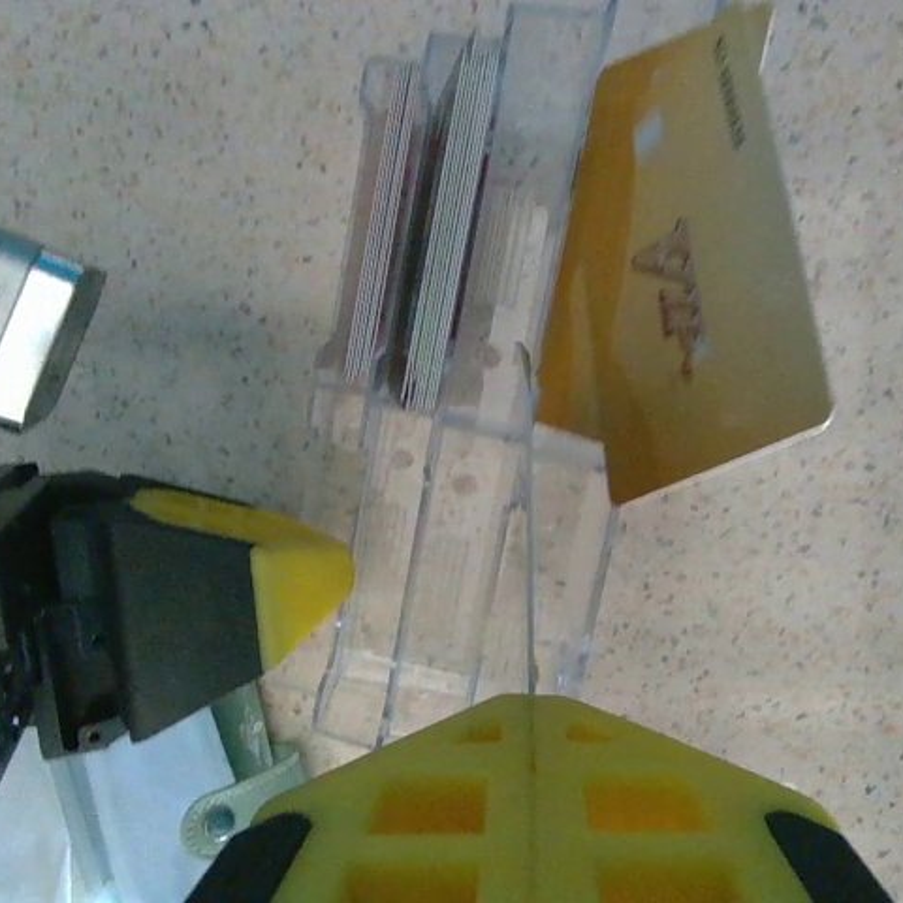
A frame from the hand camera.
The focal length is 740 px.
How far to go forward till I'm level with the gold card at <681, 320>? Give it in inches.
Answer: I'd say 2.8 in.
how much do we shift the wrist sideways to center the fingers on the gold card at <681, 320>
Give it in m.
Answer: 0.028 m right or so.
